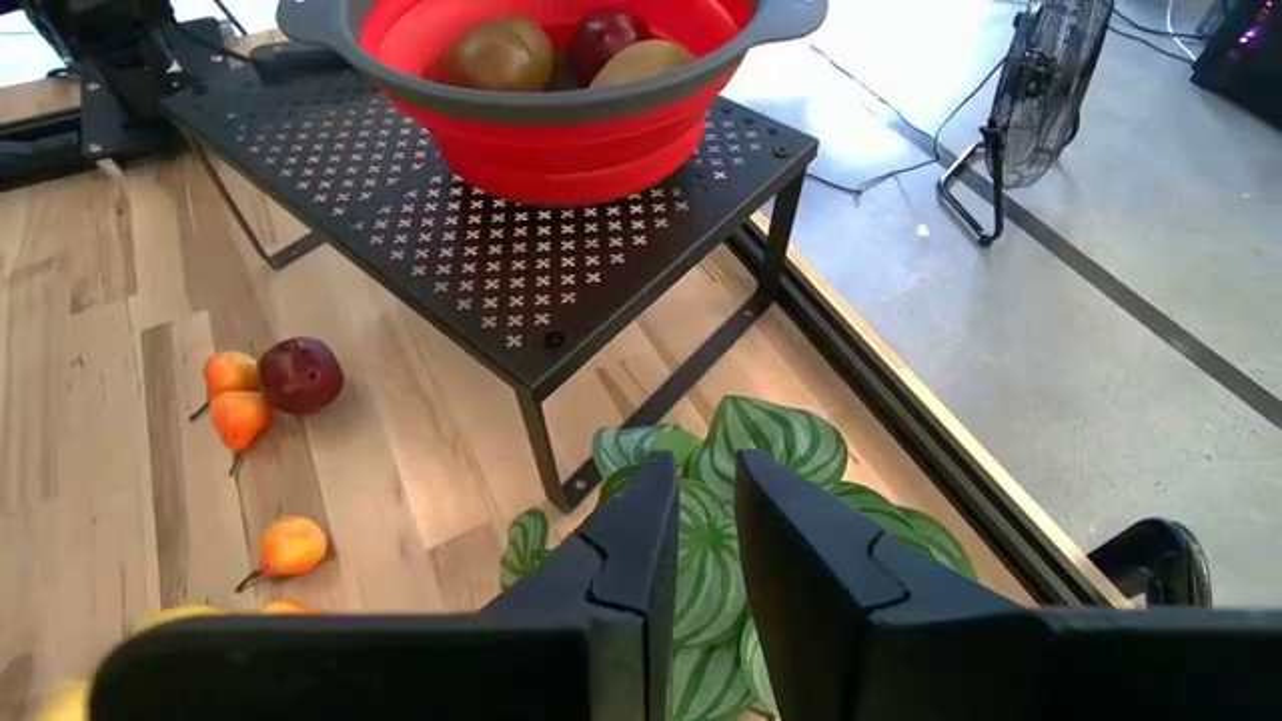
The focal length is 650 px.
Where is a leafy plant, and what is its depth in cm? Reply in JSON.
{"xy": [718, 661], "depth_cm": 22.0}
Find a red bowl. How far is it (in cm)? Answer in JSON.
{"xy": [567, 147], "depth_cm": 26.0}
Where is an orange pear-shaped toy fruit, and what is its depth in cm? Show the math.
Location: (291, 543)
Opposite edges: (270, 524), (285, 574)
Size in pixels = √((285 - 270)² + (574 - 524)²) = 52 px
Actual size ≈ 2.7 cm
Depth = focal length × actual size / size in pixels = 650 × 2.7 / 52 = 33.8 cm
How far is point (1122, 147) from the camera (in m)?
1.981
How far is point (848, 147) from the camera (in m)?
1.985
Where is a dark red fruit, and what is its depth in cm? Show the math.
Location: (301, 371)
Opposite edges: (263, 394), (335, 358)
Size in pixels = √((335 - 263)² + (394 - 358)²) = 80 px
Actual size ≈ 4.6 cm
Depth = focal length × actual size / size in pixels = 650 × 4.6 / 80 = 37.4 cm
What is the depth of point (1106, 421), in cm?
138.9
